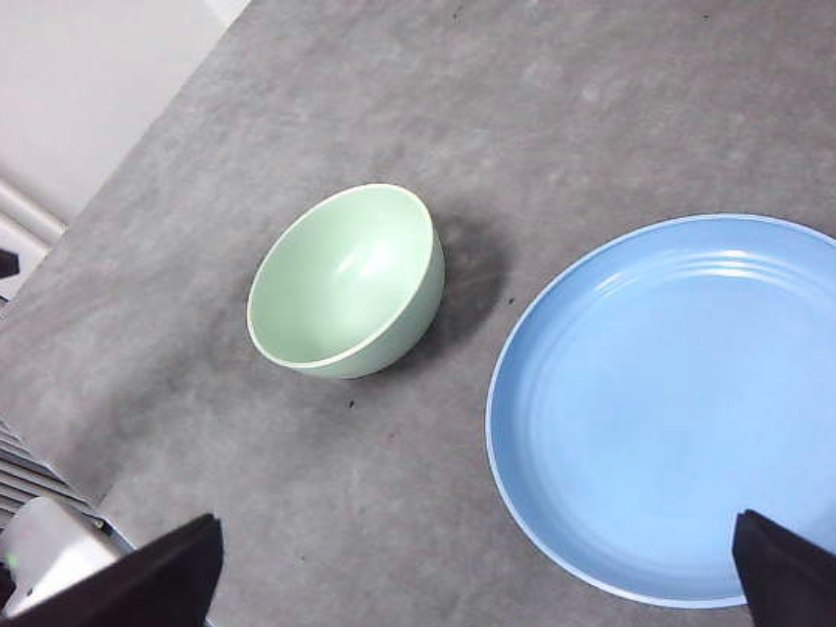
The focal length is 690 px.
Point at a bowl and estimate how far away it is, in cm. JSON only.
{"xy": [350, 278], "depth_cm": 49.1}
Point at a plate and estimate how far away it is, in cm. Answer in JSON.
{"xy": [711, 405], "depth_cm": 34.0}
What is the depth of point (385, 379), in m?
0.440
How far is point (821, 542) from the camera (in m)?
0.282
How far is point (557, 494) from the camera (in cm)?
34.1
